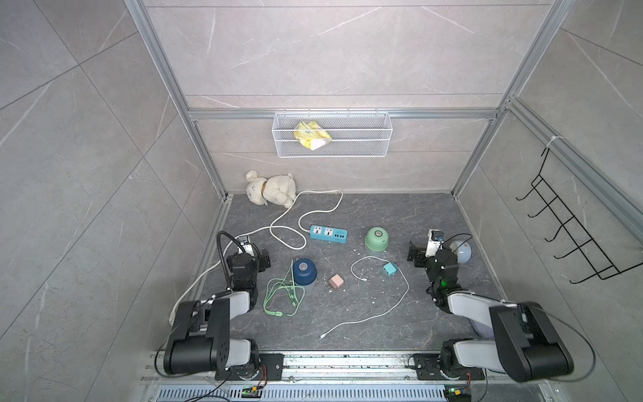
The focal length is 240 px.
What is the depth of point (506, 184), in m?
0.942
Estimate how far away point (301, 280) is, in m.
0.866
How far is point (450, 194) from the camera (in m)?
1.258
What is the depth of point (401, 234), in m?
1.079
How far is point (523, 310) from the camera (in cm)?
48.8
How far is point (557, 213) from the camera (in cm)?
72.8
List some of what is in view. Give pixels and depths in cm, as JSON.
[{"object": "thin white USB cable", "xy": [403, 275], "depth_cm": 94.6}, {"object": "yellow crumpled bag", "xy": [311, 134], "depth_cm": 86.5}, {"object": "cream plush toy", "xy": [283, 194], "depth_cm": 110.7}, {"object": "white wire mesh basket", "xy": [352, 131], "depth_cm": 92.8}]
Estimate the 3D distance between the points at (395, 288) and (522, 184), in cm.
58.3
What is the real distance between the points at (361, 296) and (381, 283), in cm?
9.4
